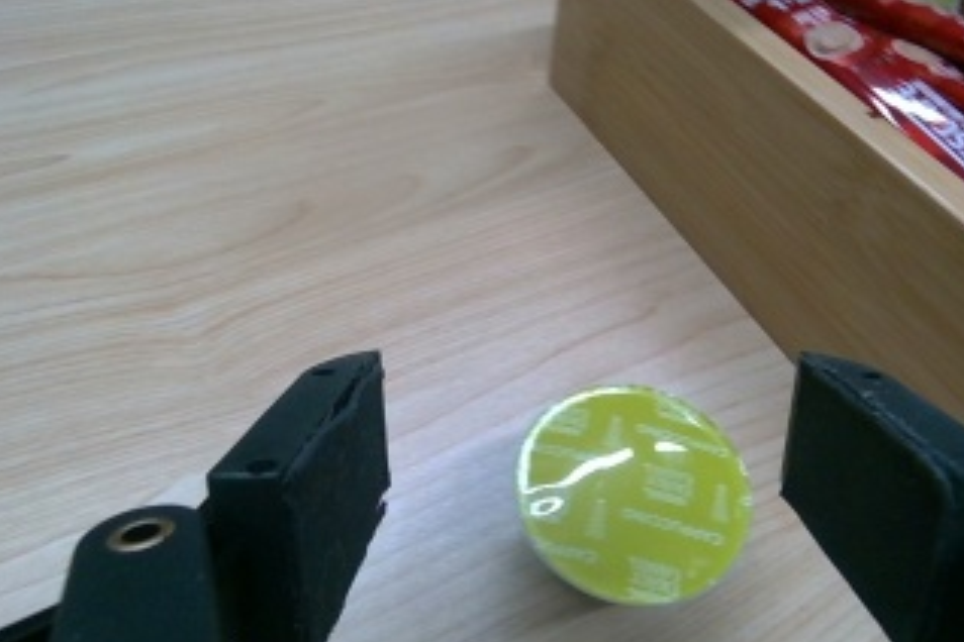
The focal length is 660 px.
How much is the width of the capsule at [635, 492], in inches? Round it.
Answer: approx. 2 in
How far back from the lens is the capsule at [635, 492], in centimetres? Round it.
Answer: approx. 14 cm
